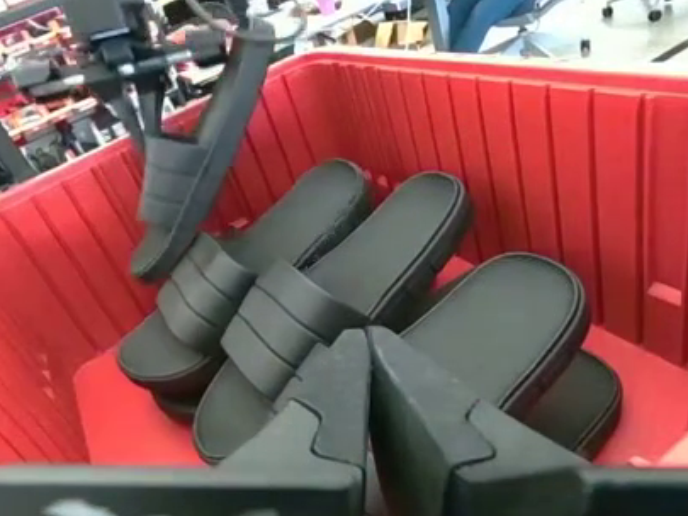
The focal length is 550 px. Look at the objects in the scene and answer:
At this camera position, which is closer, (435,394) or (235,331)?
(435,394)

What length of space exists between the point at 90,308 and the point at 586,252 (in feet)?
1.559

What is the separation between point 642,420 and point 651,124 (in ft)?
0.588

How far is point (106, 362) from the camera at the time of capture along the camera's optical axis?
1.880ft

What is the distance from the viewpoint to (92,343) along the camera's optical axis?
0.581 metres

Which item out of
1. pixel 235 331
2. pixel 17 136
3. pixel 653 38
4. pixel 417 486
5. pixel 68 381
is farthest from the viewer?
pixel 653 38

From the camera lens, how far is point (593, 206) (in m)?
0.363

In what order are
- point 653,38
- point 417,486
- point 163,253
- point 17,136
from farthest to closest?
point 653,38 > point 17,136 > point 163,253 > point 417,486

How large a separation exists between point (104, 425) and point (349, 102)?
39.8 centimetres

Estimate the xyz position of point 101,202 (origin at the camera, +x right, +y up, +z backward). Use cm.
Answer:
(-24.5, 5.5, -53.7)

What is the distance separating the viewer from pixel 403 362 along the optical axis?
8.8 cm

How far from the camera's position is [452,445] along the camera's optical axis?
6.3cm

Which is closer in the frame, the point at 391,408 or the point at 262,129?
the point at 391,408

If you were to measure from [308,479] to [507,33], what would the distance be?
12.174 feet

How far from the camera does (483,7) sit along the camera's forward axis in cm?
298.8

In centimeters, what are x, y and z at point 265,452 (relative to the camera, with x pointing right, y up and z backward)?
(-0.9, -2.1, -5.9)

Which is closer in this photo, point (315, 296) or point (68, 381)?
point (315, 296)

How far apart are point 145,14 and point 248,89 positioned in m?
0.105

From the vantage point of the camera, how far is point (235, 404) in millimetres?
365

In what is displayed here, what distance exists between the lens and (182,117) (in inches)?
21.41

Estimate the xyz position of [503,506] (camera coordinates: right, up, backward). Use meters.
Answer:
(0.014, -0.022, -0.048)

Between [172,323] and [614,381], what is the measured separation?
0.987 feet

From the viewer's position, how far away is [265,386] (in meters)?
0.333
